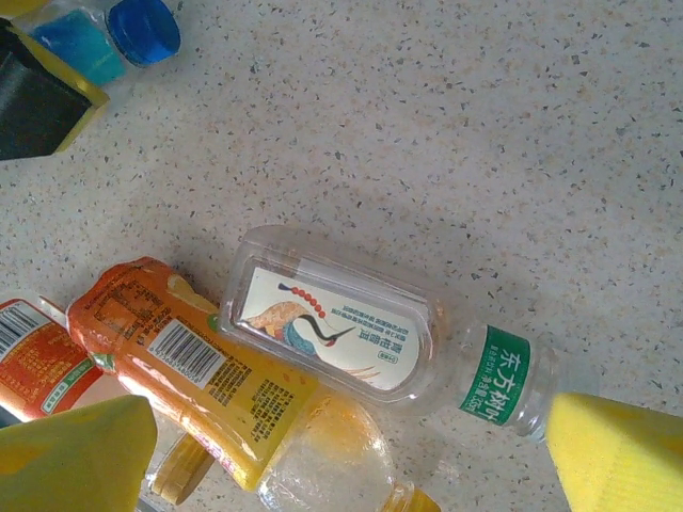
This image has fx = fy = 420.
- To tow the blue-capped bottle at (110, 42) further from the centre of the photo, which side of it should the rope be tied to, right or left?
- left
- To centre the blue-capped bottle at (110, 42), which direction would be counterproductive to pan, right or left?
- right
